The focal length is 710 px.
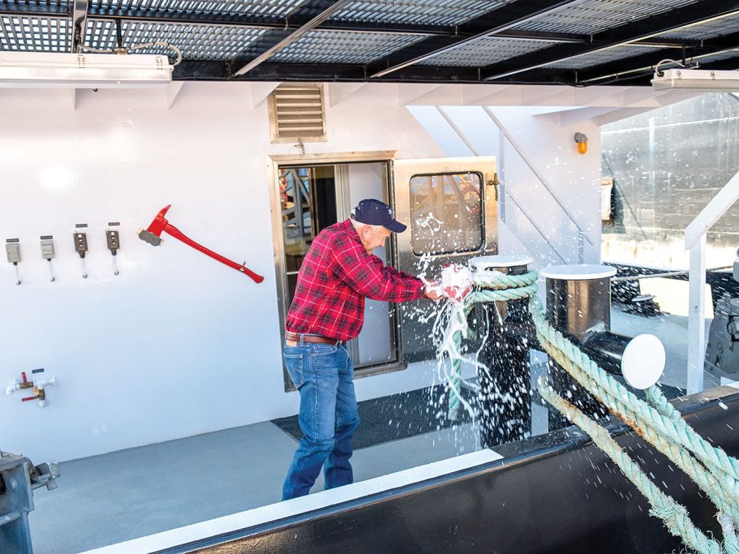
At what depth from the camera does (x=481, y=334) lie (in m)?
2.80

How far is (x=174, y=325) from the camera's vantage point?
212 inches

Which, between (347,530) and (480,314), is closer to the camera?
(347,530)

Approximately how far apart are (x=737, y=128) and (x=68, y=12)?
9.42 metres

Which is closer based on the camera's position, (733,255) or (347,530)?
(347,530)

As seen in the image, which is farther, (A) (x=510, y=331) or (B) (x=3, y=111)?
(B) (x=3, y=111)

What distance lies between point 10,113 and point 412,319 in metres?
3.43

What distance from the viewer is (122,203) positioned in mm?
5141

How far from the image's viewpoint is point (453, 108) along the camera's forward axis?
6685mm

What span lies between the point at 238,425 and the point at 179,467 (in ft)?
2.76

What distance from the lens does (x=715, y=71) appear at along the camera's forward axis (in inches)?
164

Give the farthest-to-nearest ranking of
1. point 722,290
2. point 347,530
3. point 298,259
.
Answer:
point 722,290 > point 298,259 > point 347,530

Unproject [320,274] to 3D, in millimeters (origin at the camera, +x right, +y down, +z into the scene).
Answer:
(-244, -12, 3558)

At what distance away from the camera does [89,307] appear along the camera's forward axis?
513cm

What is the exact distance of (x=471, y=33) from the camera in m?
3.86

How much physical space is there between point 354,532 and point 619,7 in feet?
9.39

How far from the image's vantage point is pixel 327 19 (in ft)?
11.5

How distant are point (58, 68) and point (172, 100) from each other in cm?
205

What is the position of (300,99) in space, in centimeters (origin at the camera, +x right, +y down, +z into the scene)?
(-54, -141, 561)

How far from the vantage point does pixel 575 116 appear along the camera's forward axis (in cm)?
692

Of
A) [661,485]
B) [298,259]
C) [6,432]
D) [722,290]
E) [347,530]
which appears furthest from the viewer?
[722,290]

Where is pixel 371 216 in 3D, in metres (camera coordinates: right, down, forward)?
(0.01, -0.30, 3.55)

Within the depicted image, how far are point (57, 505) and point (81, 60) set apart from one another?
2.78 metres
